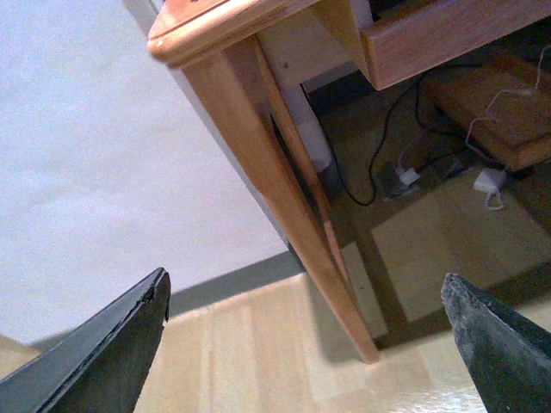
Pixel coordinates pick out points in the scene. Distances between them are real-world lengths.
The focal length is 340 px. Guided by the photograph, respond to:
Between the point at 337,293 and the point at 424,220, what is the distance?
1.626 feet

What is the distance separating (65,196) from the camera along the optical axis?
0.667 m

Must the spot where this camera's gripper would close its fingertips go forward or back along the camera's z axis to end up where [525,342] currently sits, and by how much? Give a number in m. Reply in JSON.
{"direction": "back", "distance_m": 0.029}

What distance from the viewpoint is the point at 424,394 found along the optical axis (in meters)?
0.662

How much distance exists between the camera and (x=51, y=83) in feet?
1.714

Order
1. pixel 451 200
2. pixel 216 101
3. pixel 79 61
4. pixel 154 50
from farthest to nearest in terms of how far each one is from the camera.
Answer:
1. pixel 451 200
2. pixel 79 61
3. pixel 216 101
4. pixel 154 50

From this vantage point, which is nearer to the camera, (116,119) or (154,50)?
(154,50)

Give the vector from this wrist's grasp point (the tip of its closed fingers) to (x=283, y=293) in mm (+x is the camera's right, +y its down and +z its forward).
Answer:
(14, 203, 836)

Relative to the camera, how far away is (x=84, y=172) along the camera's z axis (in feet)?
2.089

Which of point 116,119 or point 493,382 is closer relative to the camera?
point 493,382

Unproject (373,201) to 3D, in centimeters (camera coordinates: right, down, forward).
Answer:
(29.0, -2.8, 101.6)

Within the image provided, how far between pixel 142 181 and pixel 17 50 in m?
0.274

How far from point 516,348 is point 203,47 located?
237mm

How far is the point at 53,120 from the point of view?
1.841ft

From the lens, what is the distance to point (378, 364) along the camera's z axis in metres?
0.729

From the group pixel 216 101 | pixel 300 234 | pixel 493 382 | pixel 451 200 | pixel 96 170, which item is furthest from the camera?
pixel 451 200

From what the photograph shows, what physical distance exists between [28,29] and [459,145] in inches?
41.11

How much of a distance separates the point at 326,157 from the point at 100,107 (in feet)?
1.927

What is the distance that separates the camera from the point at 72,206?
0.686 m

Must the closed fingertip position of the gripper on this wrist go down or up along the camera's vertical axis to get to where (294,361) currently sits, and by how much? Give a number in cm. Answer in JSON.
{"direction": "down", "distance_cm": 33.3}

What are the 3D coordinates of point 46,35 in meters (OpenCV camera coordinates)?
(-0.321, -0.247, 0.478)

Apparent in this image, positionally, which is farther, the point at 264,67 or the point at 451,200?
the point at 451,200

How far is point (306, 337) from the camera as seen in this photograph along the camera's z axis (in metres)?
0.831

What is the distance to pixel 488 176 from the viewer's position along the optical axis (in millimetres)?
891

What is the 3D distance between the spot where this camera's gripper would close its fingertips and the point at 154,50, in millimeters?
210

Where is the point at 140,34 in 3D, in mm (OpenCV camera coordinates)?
(-194, -256, 493)

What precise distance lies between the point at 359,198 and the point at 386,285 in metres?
0.306
